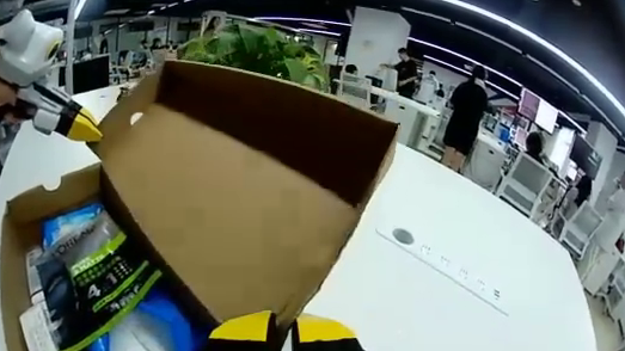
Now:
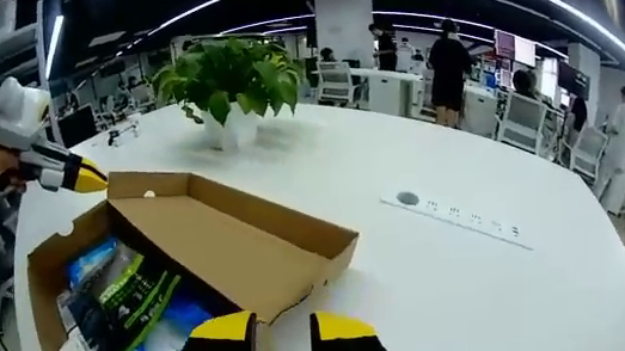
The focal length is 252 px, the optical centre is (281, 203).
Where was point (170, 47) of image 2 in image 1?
[202, 18]
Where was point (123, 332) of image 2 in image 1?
[90, 315]
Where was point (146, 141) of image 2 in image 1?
hidden
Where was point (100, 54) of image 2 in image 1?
[133, 8]
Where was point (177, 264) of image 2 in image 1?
[159, 257]
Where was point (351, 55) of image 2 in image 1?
[376, 73]
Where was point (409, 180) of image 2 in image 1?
[408, 218]
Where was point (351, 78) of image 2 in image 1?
[370, 96]
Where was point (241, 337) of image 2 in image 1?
on the gripper
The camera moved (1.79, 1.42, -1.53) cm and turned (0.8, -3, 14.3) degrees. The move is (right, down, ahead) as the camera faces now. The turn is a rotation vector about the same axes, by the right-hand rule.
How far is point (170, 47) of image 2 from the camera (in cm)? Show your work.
Match in image 1: (202, 18)
Lens distortion: too large to triangulate
Depth by eye ≈ 518.1 cm
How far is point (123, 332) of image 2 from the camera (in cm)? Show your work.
Match in image 1: (90, 315)
Lens distortion: too large to triangulate
Depth by eye ≈ 16.4 cm
